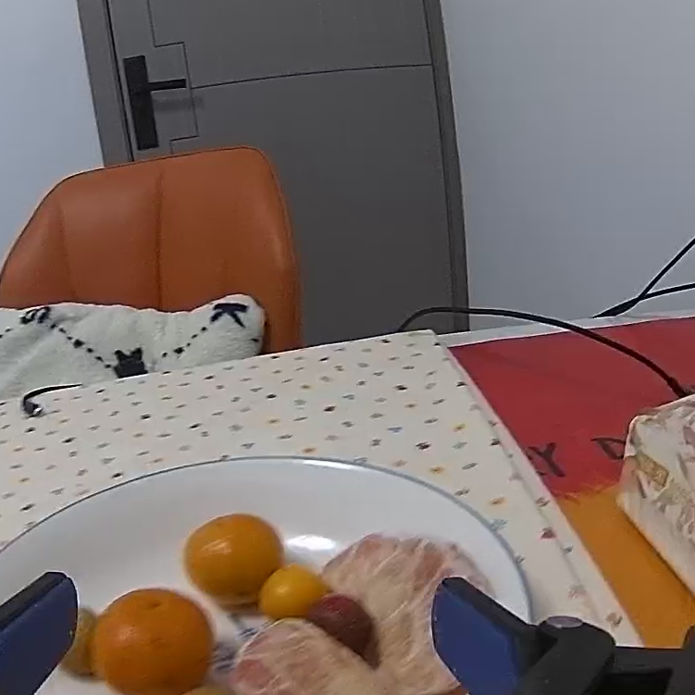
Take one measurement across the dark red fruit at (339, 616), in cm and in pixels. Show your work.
Actual size ~ 2.4 cm
Edges: (319, 602), (376, 642)
Size in pixels = sqrt((376 - 319)**2 + (642 - 602)**2) = 70 px
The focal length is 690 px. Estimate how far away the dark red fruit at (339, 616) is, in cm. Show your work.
Distance from the camera = focal length * actual size / size in pixels = 690 * 2.4 / 70 = 23.7 cm
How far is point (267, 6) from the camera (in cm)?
149.9
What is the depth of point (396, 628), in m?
0.220
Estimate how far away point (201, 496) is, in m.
0.311
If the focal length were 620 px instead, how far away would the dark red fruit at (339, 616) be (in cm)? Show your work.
Distance from the camera = focal length * actual size / size in pixels = 620 * 2.4 / 70 = 21.3 cm
